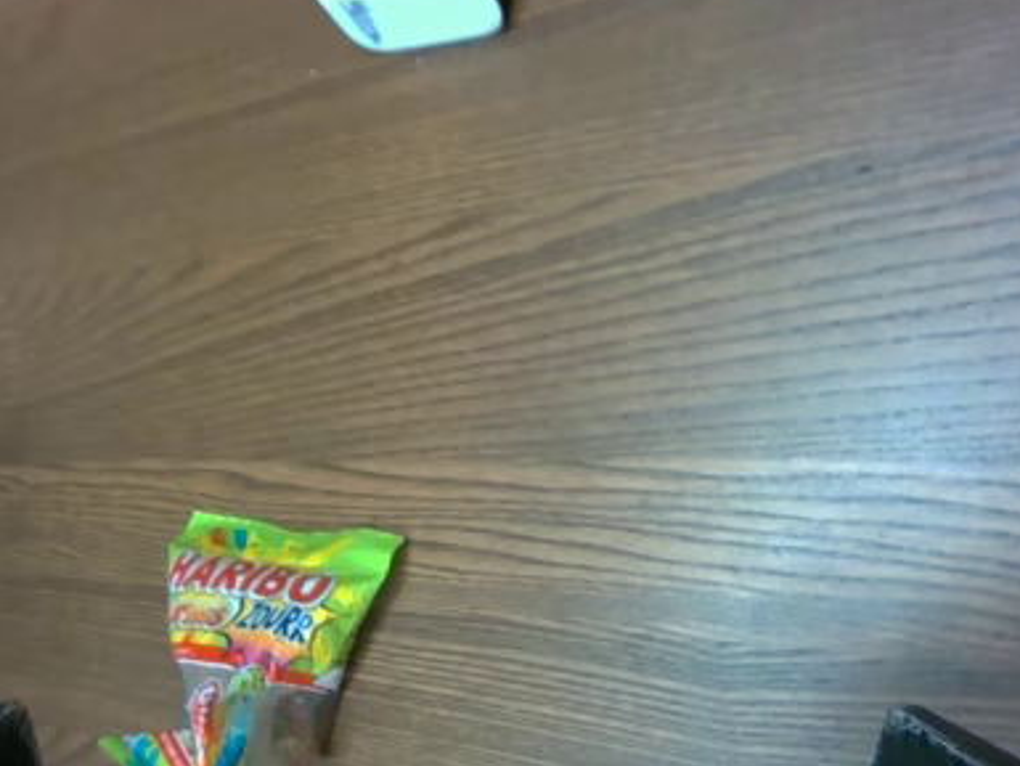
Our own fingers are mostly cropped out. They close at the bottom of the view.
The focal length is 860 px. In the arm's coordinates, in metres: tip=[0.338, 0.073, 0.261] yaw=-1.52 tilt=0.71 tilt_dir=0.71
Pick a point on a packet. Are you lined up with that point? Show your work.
Packet: pixel (274, 587)
Spot straight below the gripper: (780, 597)
Error right in the picture ≈ -0.221 m
Error up in the picture ≈ -0.002 m
Picture right, in the arm's axes = (cos(yaw), sin(yaw)) = (cos(-1.52), sin(-1.52)) = (0.051, -0.999)
Picture up, in the arm's axes = (-sin(yaw), cos(yaw)) = (0.999, 0.051)
Move = error right · picture right + error up · picture up = -0.221 · (0.051, -0.999) + (-0.002) · (0.999, 0.051) = (-0.013, 0.221) m
New position = tip + move = (0.338, 0.073) + (-0.013, 0.221) = (0.325, 0.294) m
Length of the move = √((-0.013)² + 0.221²) = 0.221 m
Lined up (within 0.02 m)? 0.221 ≥ 0.02, so no
